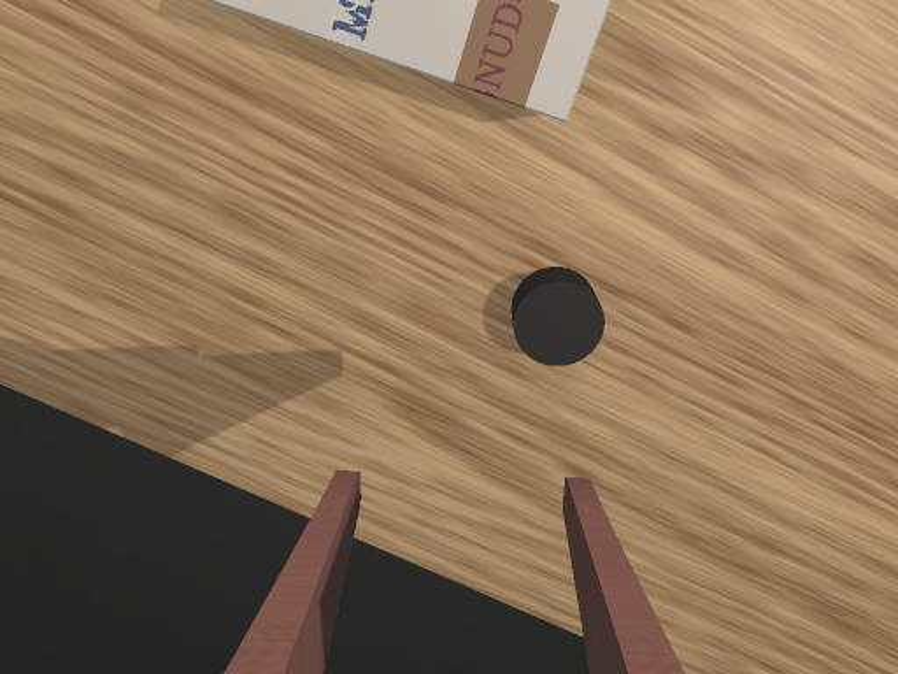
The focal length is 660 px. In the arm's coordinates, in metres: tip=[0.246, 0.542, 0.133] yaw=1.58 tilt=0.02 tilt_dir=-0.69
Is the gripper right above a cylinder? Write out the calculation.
Cylinder: pixel (556, 316)
Spot straight below the gripper: (470, 308)
Gap right in the picture ~ 0.037 m
Gap up in the picture ~ 0.006 m
Picture right, in the arm's axes = (cos(yaw), sin(yaw)) = (cos(1.58), sin(1.58)) = (-0.009, 1.000)
Picture up, in the arm's axes = (-sin(yaw), cos(yaw)) = (-1.000, -0.009)
Move = gap right * picture right + gap up * picture up = 0.037 * (-0.009, 1.000) + 0.006 * (-1.000, -0.009) = (-0.006, 0.037) m
Target = tip + move = (0.246, 0.542) + (-0.006, 0.037) = (0.240, 0.579) m
Length of the move = sqrt((-0.006)**2 + 0.037**2) = 0.037 m
Lined up (within 0.02 m)? 0.037 >= 0.02, so no
